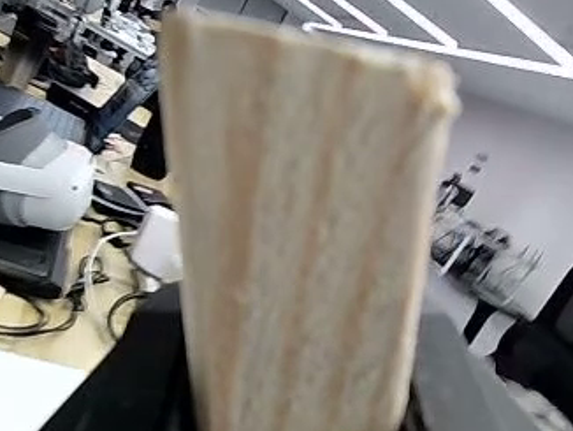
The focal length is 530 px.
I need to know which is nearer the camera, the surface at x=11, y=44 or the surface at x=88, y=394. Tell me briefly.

The surface at x=88, y=394 is closer.

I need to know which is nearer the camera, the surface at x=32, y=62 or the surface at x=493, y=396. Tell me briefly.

The surface at x=493, y=396 is closer.

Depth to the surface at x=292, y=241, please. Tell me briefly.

The surface at x=292, y=241 sits about 5.5 cm away.

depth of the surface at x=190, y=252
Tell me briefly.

Its depth is about 5.6 cm.

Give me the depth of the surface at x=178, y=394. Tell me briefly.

6.1 cm, roughly.

